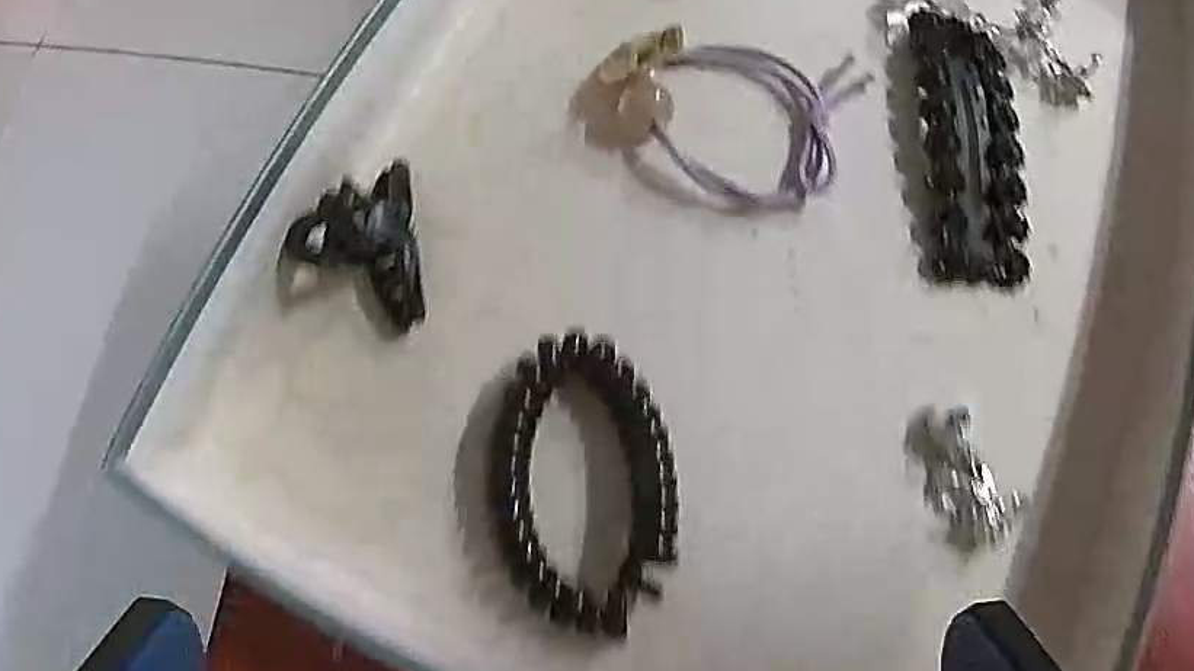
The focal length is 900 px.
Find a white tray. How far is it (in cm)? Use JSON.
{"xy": [323, 449], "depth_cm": 19.9}
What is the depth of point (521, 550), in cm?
18.4
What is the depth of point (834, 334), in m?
0.20
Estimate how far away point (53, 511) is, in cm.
76.6
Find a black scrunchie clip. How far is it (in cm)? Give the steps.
Pixel: (573, 357)
Edge pixels: (576, 330), (591, 633)
Apparent span = sqrt((591 - 576)**2 + (633 - 330)**2) = 303 px
Real span ~ 6.5 cm
Depth = focal length * real span / apparent span = 900 * 6.5 / 303 = 19.3 cm
